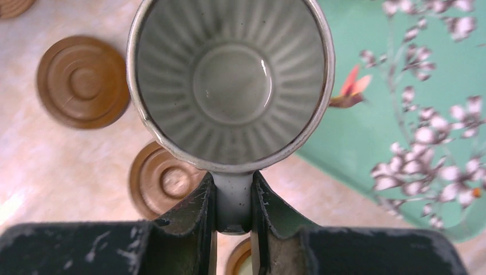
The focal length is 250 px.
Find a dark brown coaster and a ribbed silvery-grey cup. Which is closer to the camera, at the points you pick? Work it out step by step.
Dark brown coaster: at (81, 71), depth: about 28.8 cm
Ribbed silvery-grey cup: at (230, 58), depth: about 13.4 cm
Depths: 13.4 < 28.8
Closer: ribbed silvery-grey cup
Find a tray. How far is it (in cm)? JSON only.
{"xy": [399, 145], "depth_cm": 29.1}
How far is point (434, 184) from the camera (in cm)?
29.2
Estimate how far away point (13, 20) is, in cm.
29.5
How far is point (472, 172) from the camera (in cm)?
29.1
